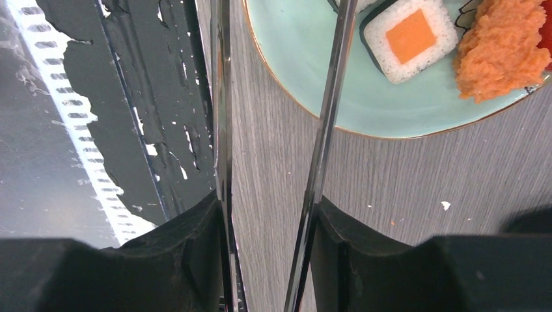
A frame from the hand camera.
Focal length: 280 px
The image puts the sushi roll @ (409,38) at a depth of 15.1 cm.
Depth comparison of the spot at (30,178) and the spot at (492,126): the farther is the spot at (30,178).
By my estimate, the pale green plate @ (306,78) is 18.2 cm from the camera.
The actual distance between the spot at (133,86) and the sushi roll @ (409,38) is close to 19.2 cm.
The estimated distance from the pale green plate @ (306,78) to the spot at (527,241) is 16.0 cm.
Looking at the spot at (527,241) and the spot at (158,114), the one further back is the spot at (158,114).
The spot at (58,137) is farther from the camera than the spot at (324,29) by 6.4 cm.
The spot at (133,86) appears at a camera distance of 21.5 cm.
